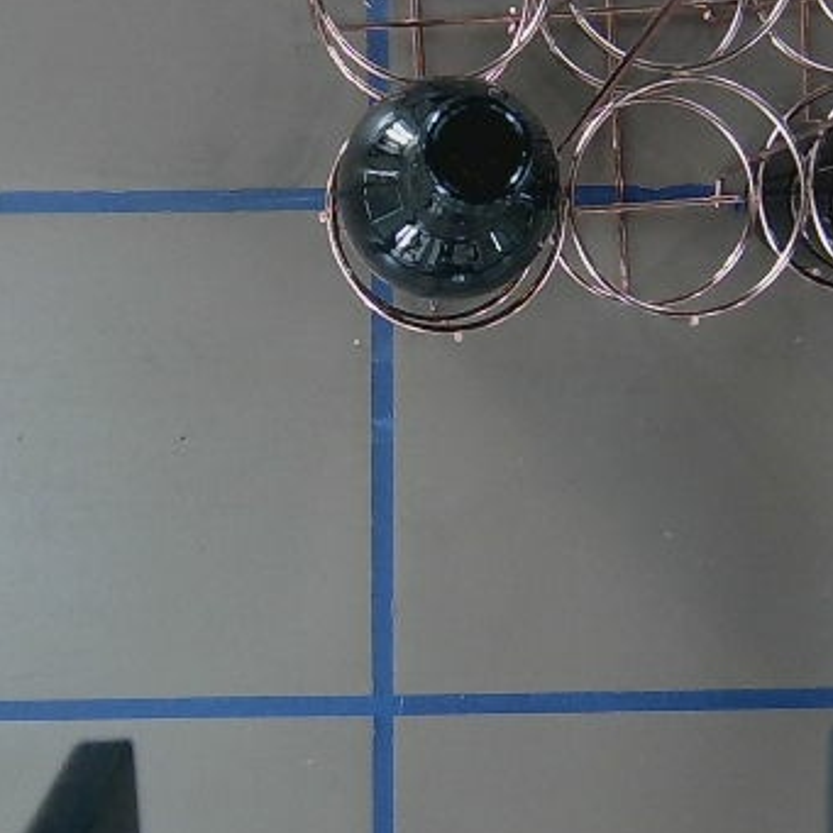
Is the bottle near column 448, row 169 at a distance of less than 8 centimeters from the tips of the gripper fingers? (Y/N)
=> N
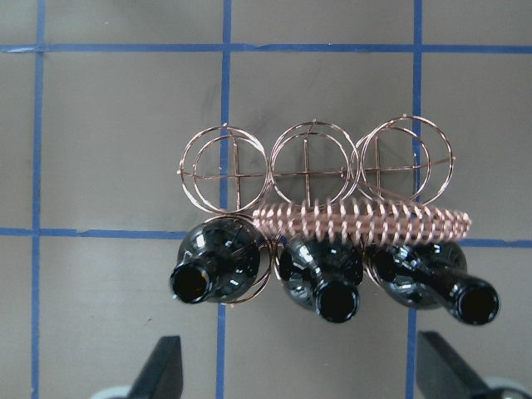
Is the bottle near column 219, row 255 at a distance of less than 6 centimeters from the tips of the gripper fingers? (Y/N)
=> N
